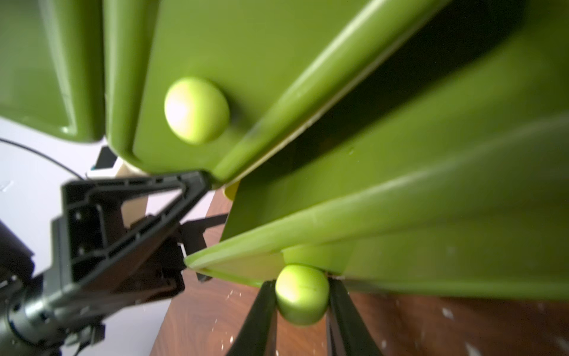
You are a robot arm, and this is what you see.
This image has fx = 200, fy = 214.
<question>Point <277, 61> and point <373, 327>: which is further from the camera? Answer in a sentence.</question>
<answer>Point <373, 327> is deeper.</answer>
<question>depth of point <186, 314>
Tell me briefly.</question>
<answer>Depth: 13.2 inches.</answer>
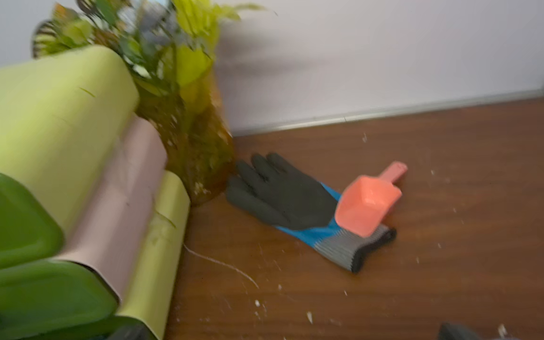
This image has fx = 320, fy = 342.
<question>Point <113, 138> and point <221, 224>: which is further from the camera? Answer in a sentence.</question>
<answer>Point <221, 224> is deeper.</answer>
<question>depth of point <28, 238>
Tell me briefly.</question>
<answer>Depth: 8.5 inches.</answer>
